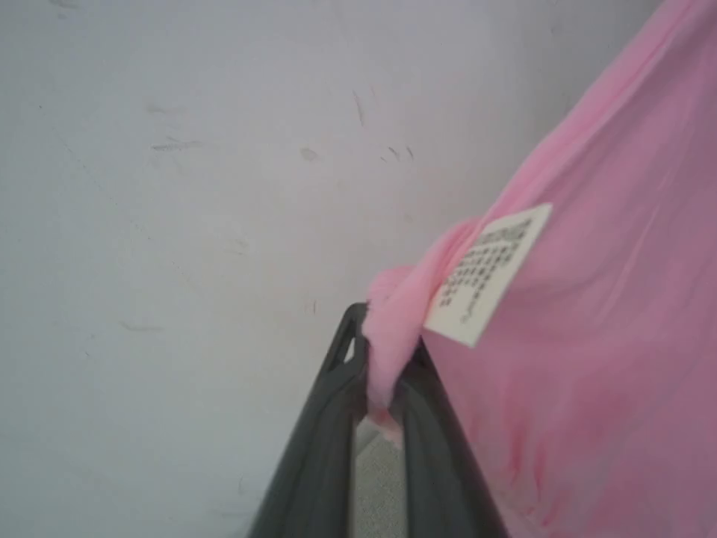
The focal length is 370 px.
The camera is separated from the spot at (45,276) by 26.3 cm.
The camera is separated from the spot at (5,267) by 25.0 cm.
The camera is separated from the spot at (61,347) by 28.9 cm.
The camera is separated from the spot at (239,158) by 28.6 cm.
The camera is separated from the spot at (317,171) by 31.8 cm.
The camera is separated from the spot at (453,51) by 32.4 cm.
